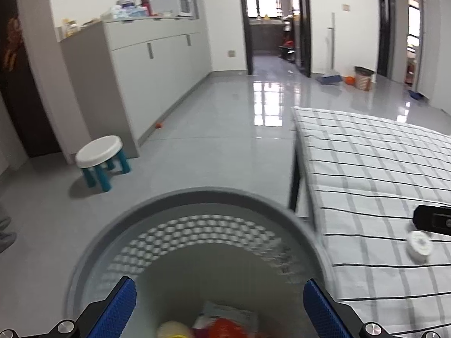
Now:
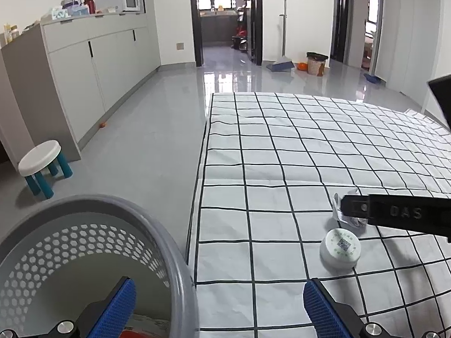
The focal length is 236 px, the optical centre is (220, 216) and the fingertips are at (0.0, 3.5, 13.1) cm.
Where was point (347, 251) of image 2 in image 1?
[424, 247]
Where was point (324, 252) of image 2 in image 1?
[409, 247]
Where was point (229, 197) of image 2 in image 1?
[338, 201]
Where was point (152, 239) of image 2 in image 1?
[295, 230]
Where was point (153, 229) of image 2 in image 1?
[296, 221]
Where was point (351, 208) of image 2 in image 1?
[430, 220]
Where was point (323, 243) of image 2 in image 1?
[407, 241]
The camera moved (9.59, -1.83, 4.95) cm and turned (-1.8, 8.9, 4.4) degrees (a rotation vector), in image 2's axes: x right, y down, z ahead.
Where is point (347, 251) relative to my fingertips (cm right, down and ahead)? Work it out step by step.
In image 1: (424, 247)
Lens distortion: significant, but it mostly cancels in the depth
Without the rotation = (424, 247) rotated by (1.8, -8.9, -4.4) degrees = (368, 224)
Disparity in y = 224 - 251 = -27 px
Pixels from centre = 224 - 216 = 8 px
Depth = (focal length × move down - pixels from centre × move ahead) / disparity = (236 × (-1.83) - 8 × 4.95) / (-27) = (-431.88 - 39.6) / (-27) = -471.48 / (-27) = 17.5 cm
Right of the camera ≈ 10.6 cm
Down from the camera ≈ 2.9 cm
Offset = (right, down, depth) - fingertips = (10.6, 2.9, 17.5) - (0.0, 3.5, 13.1) = (10.6, -0.6, 4.4) cm
Between the fingers? no
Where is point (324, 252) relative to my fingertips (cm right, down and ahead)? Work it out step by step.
In image 1: (409, 247)
Lens distortion: too large to triangulate
Estimated depth ≈ 19.1 cm
Right of the camera ≈ 9.1 cm
Down from the camera ≈ 3.1 cm
Offset = (right, down, depth) - fingertips = (9.1, 3.1, 19.1) - (0.0, 3.5, 13.1) = (9.1, -0.4, 6.0) cm
Between the fingers? no
